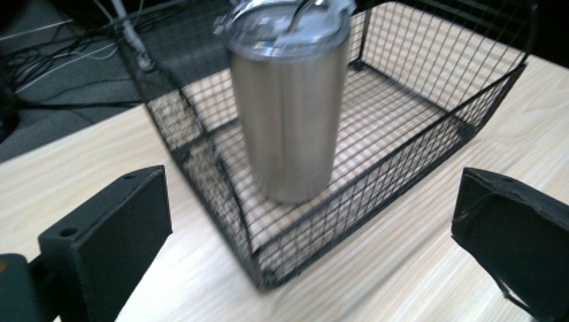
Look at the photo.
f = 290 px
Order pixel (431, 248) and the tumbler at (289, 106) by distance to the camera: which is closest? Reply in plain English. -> Depth-wise, of pixel (431, 248) and the tumbler at (289, 106), the nearer is the tumbler at (289, 106).
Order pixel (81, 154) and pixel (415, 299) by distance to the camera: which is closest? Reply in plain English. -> Depth-wise, of pixel (81, 154) and pixel (415, 299), the nearer is pixel (415, 299).
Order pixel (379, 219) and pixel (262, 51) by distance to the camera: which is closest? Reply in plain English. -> Depth-wise, of pixel (379, 219) and pixel (262, 51), the nearer is pixel (262, 51).
